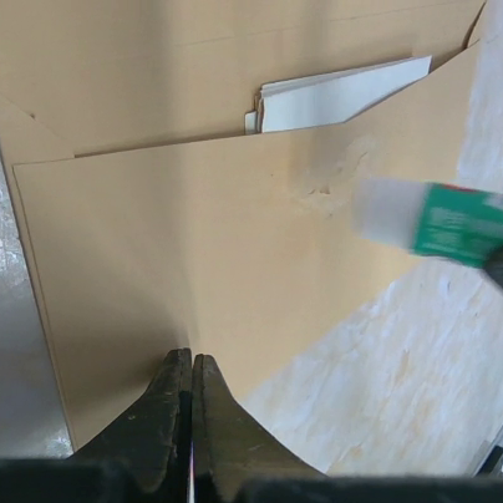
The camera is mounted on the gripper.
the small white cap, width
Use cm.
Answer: 1.8 cm
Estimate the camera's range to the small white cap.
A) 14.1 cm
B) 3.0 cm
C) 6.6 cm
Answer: A) 14.1 cm
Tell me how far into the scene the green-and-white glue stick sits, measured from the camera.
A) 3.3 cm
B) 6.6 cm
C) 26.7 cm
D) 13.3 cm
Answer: D) 13.3 cm
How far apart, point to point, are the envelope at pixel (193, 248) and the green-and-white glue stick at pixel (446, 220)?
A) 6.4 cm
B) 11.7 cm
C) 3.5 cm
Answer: A) 6.4 cm
